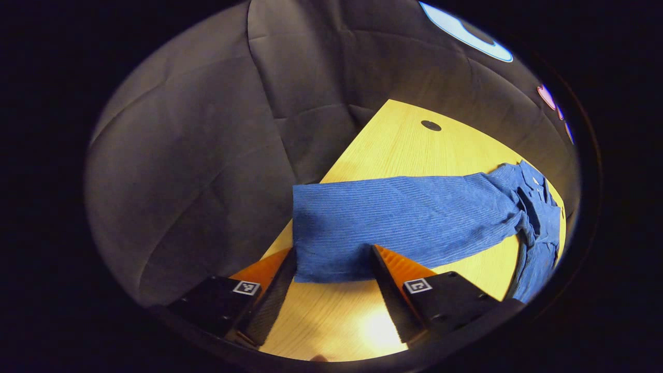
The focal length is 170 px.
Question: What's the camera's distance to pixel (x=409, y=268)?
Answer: 9.1 cm

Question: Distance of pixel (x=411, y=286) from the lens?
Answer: 6.5 cm

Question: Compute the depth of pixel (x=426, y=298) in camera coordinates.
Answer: 5.3 cm

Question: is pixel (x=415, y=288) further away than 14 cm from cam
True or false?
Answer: false

